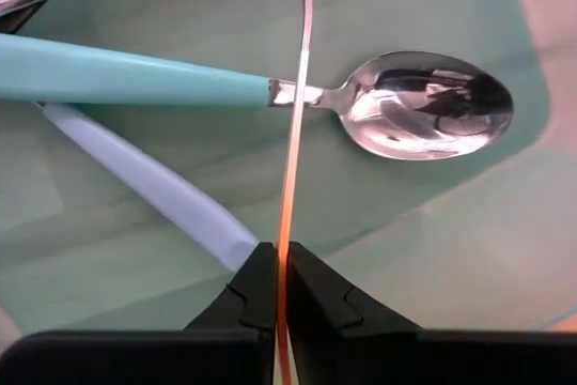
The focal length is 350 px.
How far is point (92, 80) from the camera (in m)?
0.11
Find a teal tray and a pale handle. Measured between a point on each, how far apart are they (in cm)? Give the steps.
Teal tray: pixel (63, 214), depth ≈ 13.3 cm
Pale handle: pixel (149, 187), depth ≈ 12.2 cm
Offset across the image ≈ 3.8 cm
Depth offset = 13.3 - 12.2 = 1.1 cm
Distance = sqrt(offset across the image^2 + depth offset^2) = sqrt(3.8^2 + 1.1^2) = 4.0 cm
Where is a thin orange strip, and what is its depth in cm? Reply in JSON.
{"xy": [297, 127], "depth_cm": 12.8}
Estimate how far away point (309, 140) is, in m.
0.13
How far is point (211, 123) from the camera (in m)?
0.13
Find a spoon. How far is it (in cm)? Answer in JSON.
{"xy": [427, 91], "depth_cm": 11.5}
